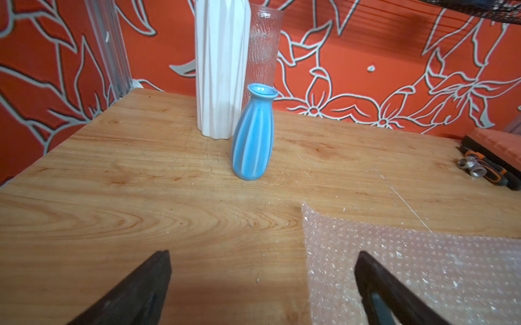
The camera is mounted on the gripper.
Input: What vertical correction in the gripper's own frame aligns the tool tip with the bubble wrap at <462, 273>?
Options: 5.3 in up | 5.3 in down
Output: 5.3 in down
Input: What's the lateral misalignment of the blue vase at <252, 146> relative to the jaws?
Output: 0.6 in to the left.
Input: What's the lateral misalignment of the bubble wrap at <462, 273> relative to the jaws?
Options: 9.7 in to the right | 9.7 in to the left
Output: 9.7 in to the right
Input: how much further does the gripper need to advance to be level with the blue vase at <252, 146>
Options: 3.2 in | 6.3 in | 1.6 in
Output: 6.3 in
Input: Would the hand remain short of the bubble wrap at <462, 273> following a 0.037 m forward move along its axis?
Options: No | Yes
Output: Yes
